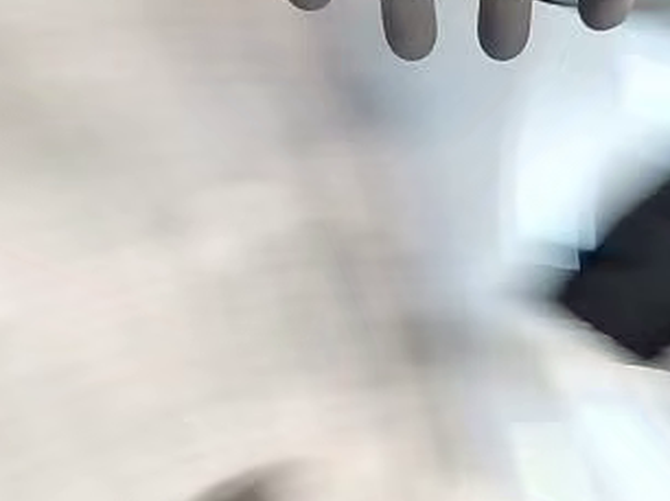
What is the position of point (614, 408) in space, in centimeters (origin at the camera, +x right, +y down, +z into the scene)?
(21.0, 12.1, 49.4)

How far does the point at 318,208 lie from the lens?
621 mm

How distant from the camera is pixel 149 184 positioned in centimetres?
56.2

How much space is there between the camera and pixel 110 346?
22.19 inches

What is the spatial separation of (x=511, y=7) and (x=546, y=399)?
47.0 centimetres

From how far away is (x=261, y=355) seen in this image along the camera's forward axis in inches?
24.11

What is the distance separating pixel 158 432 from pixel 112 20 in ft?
1.032

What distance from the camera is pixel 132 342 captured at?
1.871 feet

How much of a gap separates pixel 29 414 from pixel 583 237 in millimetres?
413

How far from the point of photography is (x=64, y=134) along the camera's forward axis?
0.535 meters

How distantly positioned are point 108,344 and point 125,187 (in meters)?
0.118

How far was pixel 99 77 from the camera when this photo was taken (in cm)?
54.0

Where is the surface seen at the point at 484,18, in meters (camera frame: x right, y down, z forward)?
(0.036, -0.056, 0.160)

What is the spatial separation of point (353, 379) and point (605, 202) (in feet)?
0.995

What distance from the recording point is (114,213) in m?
0.555

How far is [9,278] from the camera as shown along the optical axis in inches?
20.96

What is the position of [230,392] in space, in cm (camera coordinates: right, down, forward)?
(-8.2, 11.7, 60.5)

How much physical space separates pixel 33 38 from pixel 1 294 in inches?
7.00
